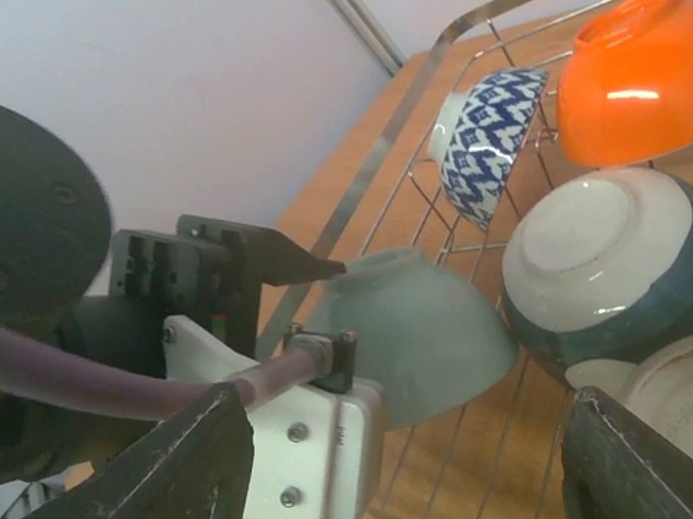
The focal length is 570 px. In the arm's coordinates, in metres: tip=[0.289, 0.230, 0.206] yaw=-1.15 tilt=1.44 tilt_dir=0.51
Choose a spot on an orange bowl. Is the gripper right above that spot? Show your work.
Orange bowl: pixel (656, 75)
Going straight down, the gripper lands: below the picture
Error right in the picture ≈ 0.085 m
Error up in the picture ≈ 0.198 m
Picture right, in the arm's axes = (cos(yaw), sin(yaw)) = (cos(-1.15), sin(-1.15)) = (0.408, -0.913)
Picture up, in the arm's axes = (-sin(yaw), cos(yaw)) = (0.913, 0.408)
Move = error right × picture right + error up × picture up = 0.085 × (0.408, -0.913) + 0.198 × (0.913, 0.408) = (0.215, 0.003) m
New position = tip + move = (0.289, 0.230) + (0.215, 0.003) = (0.504, 0.233) m
Length of the move = √(0.215² + 0.003²) = 0.215 m
Lined up (within 0.02 m)? 0.215 ≥ 0.02, so no
